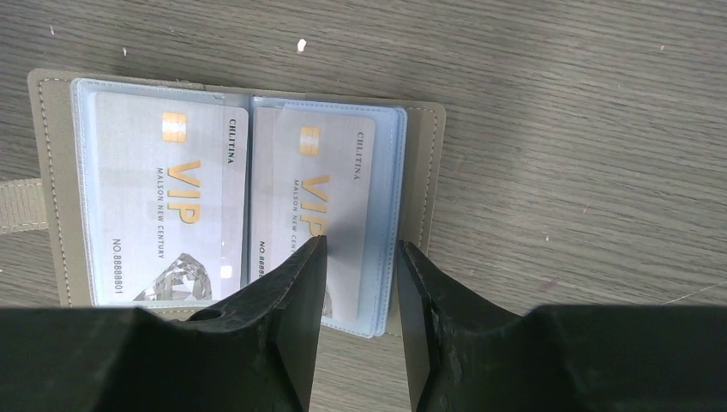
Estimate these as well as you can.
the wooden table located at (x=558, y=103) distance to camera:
149 mm
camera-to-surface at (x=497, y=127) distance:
154 mm
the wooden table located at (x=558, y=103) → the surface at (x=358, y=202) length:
91 mm
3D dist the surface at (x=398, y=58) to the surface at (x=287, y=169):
64 mm
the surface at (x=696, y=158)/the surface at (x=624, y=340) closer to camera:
The surface at (x=624, y=340)
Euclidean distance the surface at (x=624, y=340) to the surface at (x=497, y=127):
134 mm
